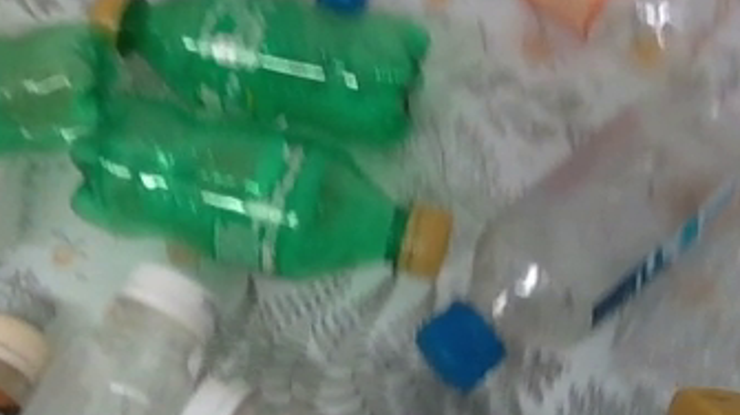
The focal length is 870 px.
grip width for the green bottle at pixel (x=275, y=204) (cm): 5.6
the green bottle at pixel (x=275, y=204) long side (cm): 16.2
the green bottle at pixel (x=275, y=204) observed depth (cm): 34.2
